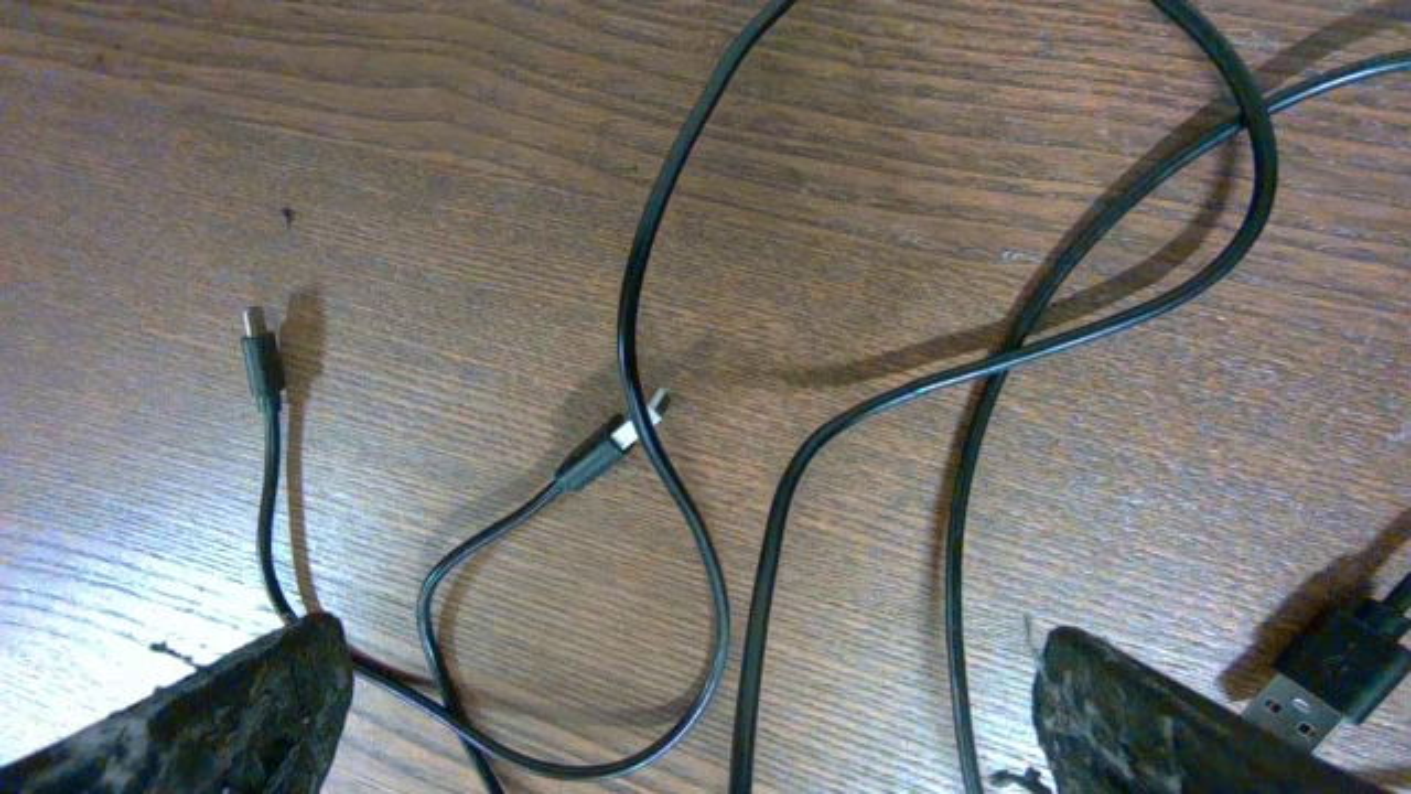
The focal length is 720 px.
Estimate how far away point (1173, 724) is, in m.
0.069
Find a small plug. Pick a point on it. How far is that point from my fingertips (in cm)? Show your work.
Where the fingertips would meet: at (697, 657), depth ≈ 9.5 cm
Small plug: at (261, 349), depth ≈ 18.7 cm
Forward = object depth − fingertip depth = 18.7 − 9.5 = 9.2 cm
Right of the fingertips ≈ -11.5 cm
Down from the fingertips ≈ -4.7 cm
Distance = √(forward² + right² + down²) = √(9.2² + (-11.5)² + (-4.7)²) = 15.5 cm
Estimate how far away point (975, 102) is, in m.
0.152
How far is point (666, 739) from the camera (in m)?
0.177
